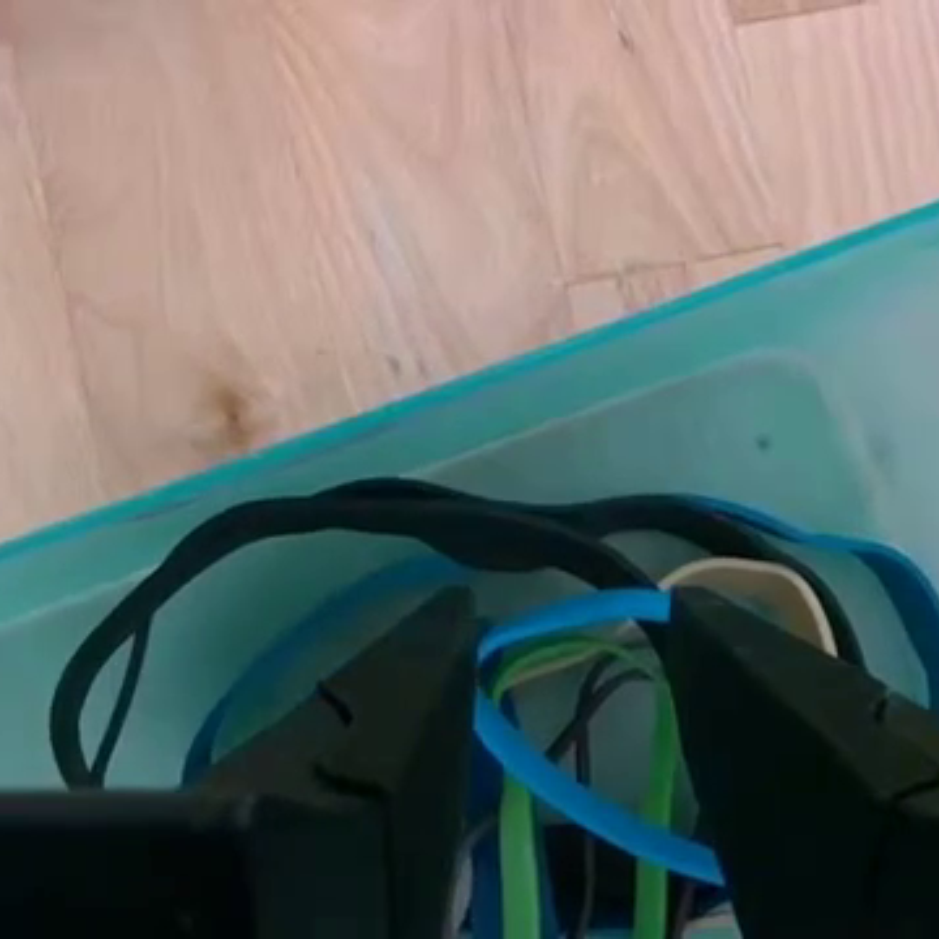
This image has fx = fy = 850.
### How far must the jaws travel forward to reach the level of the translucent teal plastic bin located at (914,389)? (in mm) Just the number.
75

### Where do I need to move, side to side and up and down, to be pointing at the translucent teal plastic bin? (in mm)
77 to the right / 11 up

